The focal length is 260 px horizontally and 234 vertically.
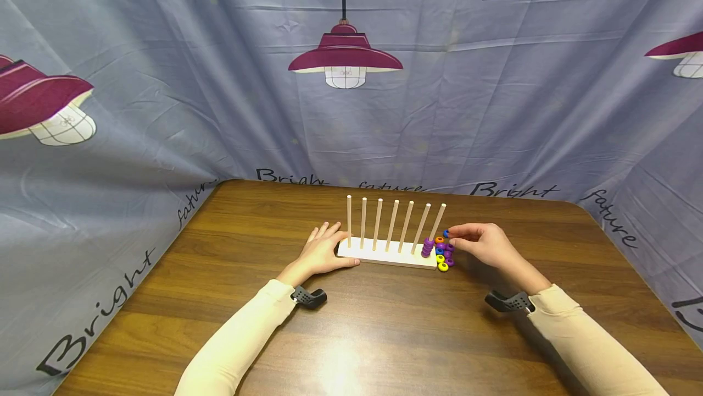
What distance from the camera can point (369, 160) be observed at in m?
0.645

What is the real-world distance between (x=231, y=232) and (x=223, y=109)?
30.6 centimetres

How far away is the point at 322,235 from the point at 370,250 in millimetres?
112

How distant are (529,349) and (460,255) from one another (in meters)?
0.203

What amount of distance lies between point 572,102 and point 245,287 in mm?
751

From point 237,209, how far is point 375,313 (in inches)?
17.26

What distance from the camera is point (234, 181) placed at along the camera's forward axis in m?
0.755

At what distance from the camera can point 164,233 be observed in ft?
1.786

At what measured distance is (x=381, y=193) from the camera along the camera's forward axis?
0.730 m

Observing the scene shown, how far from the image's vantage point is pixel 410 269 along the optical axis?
534mm

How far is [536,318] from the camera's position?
38.7 centimetres

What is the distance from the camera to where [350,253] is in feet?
1.808

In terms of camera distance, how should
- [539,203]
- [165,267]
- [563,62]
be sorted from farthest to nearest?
[539,203], [165,267], [563,62]

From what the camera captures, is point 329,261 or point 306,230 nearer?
point 329,261

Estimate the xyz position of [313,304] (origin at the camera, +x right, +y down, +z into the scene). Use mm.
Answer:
(-58, 213, 467)

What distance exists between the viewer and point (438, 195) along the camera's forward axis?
2.415ft

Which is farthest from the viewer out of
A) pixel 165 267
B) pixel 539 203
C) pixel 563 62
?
pixel 539 203

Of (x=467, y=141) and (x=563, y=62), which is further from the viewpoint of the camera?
(x=467, y=141)

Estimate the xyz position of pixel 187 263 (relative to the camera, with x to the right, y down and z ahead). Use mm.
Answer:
(-340, 155, 553)

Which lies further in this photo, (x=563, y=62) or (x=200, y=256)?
(x=200, y=256)

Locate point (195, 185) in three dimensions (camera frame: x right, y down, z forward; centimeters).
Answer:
(-38.2, -3.7, 65.5)

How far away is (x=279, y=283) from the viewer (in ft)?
1.477

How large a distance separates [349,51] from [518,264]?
1.605 ft
